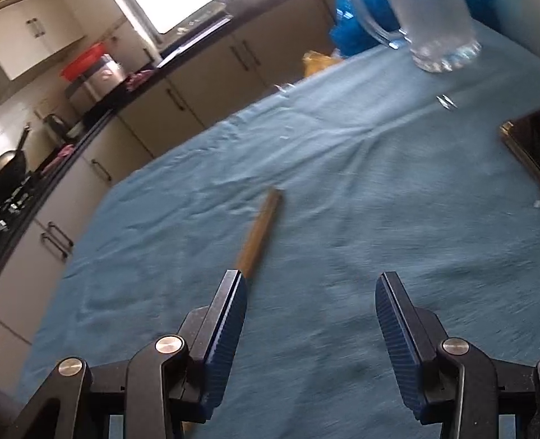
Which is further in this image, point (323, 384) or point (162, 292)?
point (162, 292)

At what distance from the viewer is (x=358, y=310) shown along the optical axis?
190mm

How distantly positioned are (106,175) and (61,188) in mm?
261

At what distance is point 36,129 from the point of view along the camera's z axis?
1630 millimetres

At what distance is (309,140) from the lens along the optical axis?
1.145 ft

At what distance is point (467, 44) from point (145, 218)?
1.472 ft

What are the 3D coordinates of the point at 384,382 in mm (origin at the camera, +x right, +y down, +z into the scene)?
(55, 83, 152)

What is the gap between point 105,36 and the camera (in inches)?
70.44

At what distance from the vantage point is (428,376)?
7.0 cm

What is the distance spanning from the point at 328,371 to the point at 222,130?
409 mm

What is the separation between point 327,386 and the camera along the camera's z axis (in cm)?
16.8

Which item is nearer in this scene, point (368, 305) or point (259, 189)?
point (368, 305)

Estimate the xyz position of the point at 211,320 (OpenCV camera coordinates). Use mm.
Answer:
(-17, 28, 93)

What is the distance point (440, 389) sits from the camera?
6.7cm

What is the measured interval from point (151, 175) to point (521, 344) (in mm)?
550

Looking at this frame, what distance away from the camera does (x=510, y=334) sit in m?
0.128

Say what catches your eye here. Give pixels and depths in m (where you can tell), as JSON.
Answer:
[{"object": "clear glass mug", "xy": [428, 4]}, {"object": "chopsticks", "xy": [262, 232], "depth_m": 0.282}]
